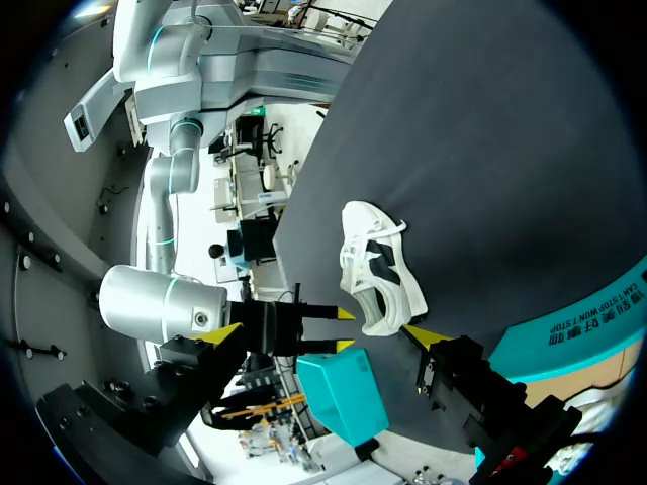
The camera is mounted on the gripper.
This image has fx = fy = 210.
In three-dimensional space, how far apart are the point at (351, 116) and the point at (476, 115)?

32.8 cm

From the viewpoint of this shot, is the point at (186, 123) under 120 cm away? (yes/no)

yes

What's the distance from my viewpoint to the point at (384, 253)?

38.7 cm

